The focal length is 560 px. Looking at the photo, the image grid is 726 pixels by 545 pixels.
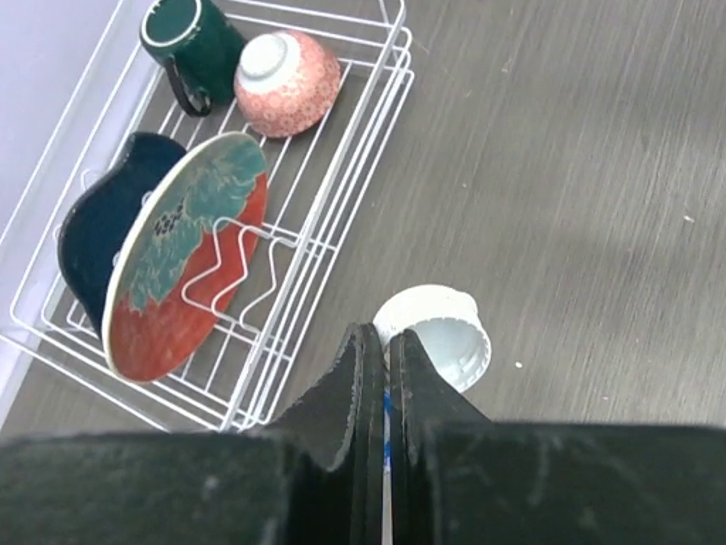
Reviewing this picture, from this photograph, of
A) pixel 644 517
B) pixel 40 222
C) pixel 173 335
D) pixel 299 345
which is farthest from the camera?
pixel 40 222

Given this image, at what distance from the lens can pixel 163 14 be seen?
56.2 cm

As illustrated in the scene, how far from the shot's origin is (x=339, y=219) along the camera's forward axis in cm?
55.4

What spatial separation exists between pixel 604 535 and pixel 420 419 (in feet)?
0.179

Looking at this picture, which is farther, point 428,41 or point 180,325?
point 428,41

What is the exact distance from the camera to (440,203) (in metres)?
0.524

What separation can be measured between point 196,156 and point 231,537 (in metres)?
0.385

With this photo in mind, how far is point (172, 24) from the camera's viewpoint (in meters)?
0.554

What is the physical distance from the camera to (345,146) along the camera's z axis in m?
0.562

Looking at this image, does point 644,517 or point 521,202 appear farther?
point 521,202

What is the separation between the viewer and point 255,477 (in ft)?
0.111

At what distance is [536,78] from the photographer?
0.520m

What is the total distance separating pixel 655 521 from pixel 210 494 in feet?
0.084

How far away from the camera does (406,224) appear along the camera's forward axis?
0.531 meters

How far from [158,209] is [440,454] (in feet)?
1.216

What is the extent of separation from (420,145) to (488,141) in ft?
0.219

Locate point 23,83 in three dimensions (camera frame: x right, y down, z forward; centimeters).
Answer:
(-34.7, -19.4, 58.4)

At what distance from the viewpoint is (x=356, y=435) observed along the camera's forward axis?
80 millimetres

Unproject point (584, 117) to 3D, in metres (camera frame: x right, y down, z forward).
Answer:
(0.203, -0.142, 0.495)

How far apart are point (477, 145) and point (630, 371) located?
244 millimetres

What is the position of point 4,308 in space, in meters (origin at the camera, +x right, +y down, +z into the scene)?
(-0.394, 0.040, 0.634)

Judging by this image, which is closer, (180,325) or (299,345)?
(180,325)

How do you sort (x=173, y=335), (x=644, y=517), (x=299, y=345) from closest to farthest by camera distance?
(x=644, y=517) → (x=173, y=335) → (x=299, y=345)
